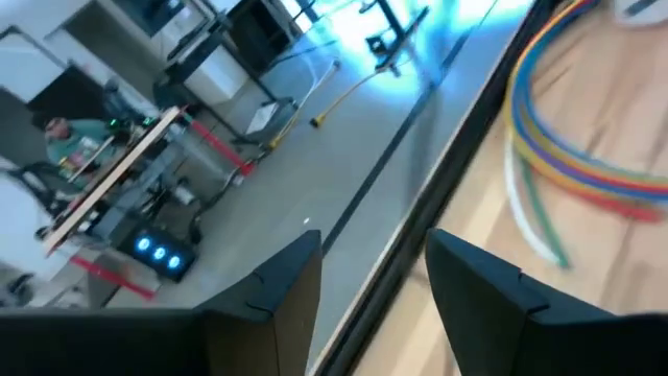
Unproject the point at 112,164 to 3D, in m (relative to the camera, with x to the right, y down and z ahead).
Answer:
(-1.608, -0.192, 2.390)

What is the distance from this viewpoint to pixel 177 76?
258.6 centimetres

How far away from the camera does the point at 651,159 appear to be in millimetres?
248

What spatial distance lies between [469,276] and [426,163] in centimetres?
163.1

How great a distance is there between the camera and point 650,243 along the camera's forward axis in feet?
0.712

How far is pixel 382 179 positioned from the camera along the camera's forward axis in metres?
1.765

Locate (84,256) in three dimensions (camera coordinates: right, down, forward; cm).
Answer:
(-184.9, 47.5, 243.7)

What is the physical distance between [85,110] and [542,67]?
11.229 ft

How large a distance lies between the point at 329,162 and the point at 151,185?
5.928 ft

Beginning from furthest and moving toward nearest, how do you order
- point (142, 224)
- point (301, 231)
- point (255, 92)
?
1. point (255, 92)
2. point (142, 224)
3. point (301, 231)

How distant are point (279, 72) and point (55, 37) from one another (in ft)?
7.115

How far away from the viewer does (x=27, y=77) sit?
9.340 ft

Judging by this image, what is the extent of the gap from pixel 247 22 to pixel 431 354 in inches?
171.84

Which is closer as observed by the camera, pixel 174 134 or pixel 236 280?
pixel 236 280

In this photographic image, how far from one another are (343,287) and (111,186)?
1.794 m

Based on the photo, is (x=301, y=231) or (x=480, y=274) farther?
(x=301, y=231)

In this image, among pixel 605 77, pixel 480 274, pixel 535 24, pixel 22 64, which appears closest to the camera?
pixel 480 274

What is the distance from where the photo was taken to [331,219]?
1.798 meters

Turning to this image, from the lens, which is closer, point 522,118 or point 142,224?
point 522,118

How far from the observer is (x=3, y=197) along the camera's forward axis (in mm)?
2929

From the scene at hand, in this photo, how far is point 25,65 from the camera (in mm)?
2815

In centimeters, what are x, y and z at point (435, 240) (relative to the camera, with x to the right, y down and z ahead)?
(2.7, 1.4, 9.4)

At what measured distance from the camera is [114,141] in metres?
2.455
